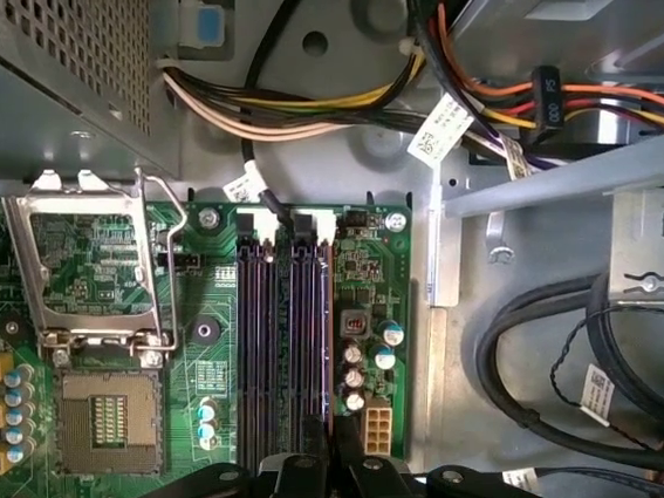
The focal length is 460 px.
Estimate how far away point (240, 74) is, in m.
0.181
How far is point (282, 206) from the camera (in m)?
0.171
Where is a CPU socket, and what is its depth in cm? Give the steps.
Location: (110, 423)
Opposite edges: (58, 423), (161, 422)
Apparent span = √((161 − 58)² + (423 − 422)²) = 103 px
Real span ≈ 4.0 cm
Distance from the camera = focal length × real span / apparent span = 460 × 4.0 / 103 = 17.9 cm
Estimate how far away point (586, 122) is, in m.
0.179
